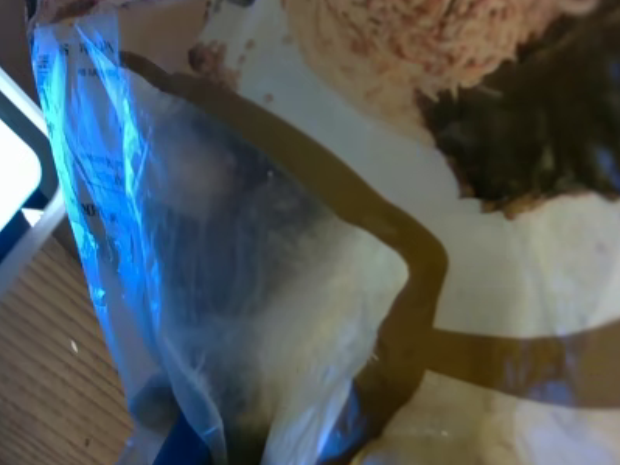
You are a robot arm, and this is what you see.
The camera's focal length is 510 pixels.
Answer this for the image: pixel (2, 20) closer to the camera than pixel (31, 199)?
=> Nope.
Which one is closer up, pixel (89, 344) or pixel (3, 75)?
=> Pixel (3, 75).
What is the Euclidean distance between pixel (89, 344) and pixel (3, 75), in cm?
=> 15.0 centimeters.
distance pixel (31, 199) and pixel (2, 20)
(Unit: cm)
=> 10.4 centimeters.
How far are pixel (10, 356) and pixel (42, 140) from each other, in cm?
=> 11.2 centimeters.
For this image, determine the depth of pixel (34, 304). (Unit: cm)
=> 23.0 centimeters.
